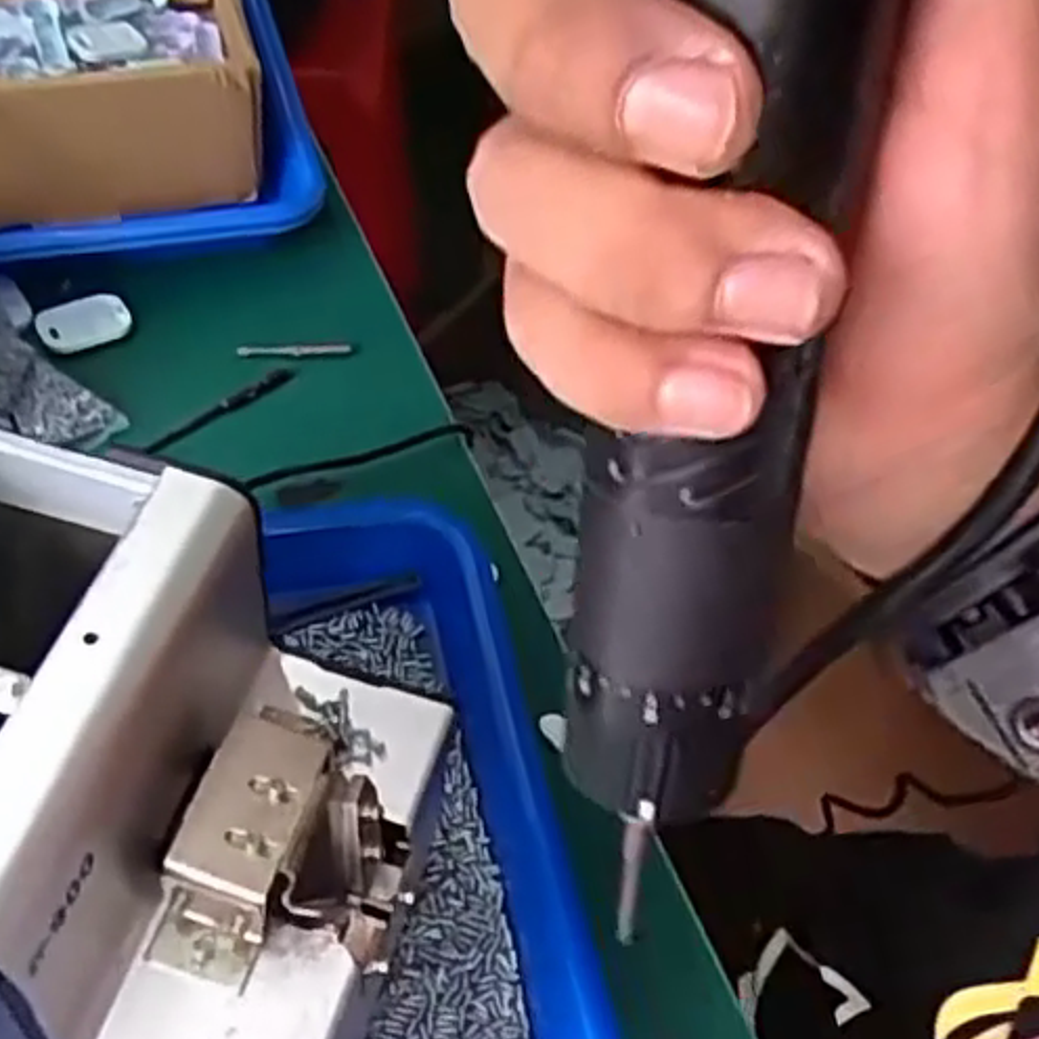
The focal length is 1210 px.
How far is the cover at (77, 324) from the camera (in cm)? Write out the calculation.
Endpoints: (38, 339), (130, 311)
Actual size ≈ 4.2 cm
Size in pixels = sqrt((130 - 38)^2 + (339 - 311)^2) = 96 px
Distance from the camera = focal length * actual size / size in pixels = 1210 * 4.2 / 96 = 52.9 cm
